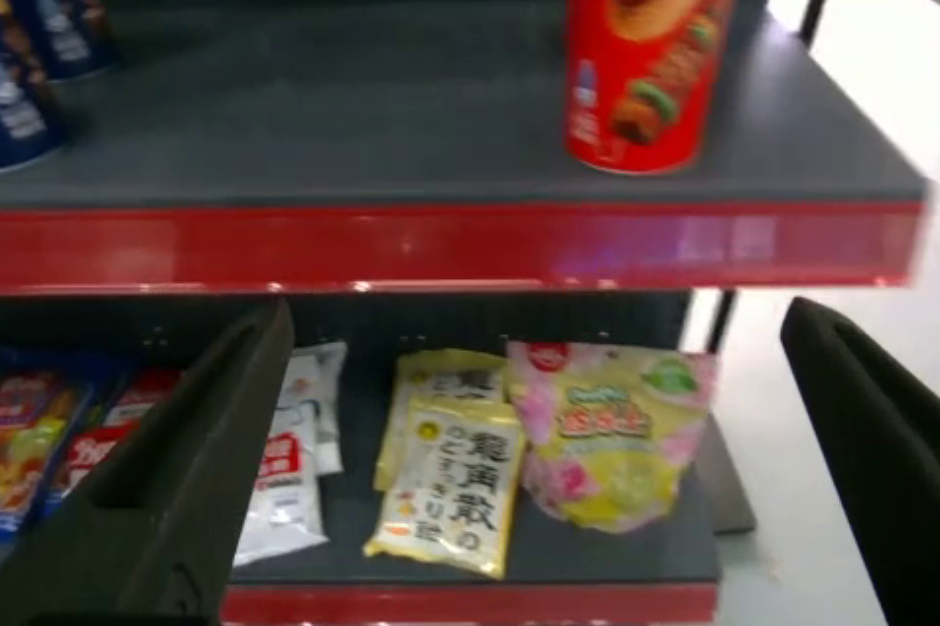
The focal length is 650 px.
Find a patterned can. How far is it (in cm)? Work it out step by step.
Location: (647, 30)
Edges: (569, 79), (715, 81)
Apparent size = √((715 − 569)² + (81 − 79)²) = 146 px
True size ≈ 6.6 cm
Depth = focal length × true size ÷ apparent size = 650 × 6.6 ÷ 146 = 29.4 cm
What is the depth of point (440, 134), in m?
0.34
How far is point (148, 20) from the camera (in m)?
0.50
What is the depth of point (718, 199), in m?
0.30
